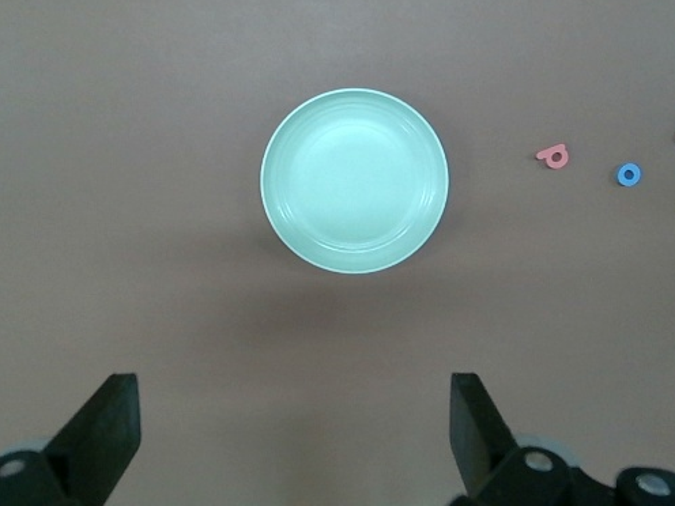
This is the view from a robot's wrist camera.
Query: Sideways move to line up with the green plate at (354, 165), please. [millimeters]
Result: right: 37 millimeters
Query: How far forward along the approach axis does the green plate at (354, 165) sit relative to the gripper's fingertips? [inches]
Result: about 16.3 inches
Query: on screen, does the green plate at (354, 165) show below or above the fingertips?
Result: above
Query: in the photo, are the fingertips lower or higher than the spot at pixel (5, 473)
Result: higher
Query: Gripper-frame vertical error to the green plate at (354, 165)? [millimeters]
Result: up: 48 millimeters
